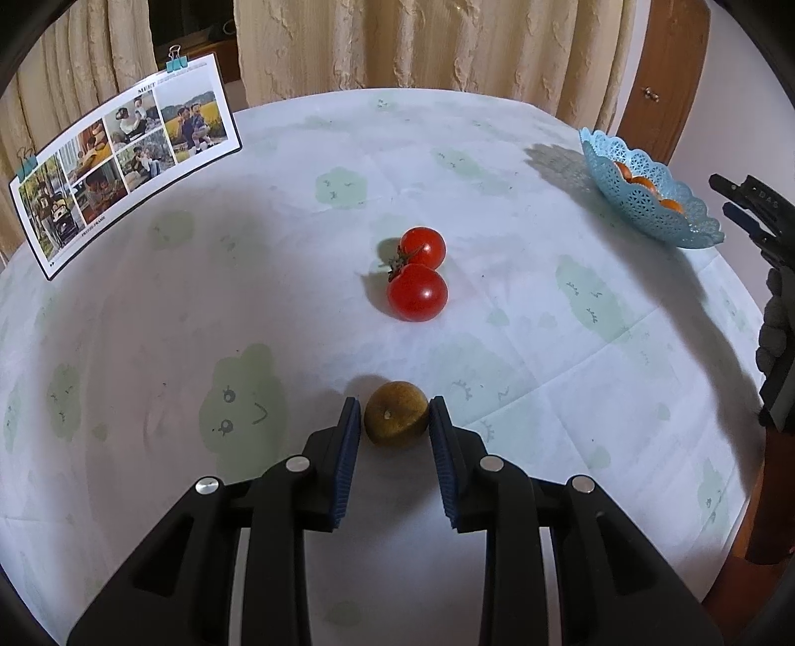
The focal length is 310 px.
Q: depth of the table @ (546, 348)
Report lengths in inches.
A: around 5.9 inches
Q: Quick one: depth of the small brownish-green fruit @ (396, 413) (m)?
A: around 0.110 metres
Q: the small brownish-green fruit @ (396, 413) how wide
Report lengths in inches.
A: around 1.0 inches
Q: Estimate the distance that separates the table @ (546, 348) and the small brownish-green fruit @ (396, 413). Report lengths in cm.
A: around 9.2 centimetres
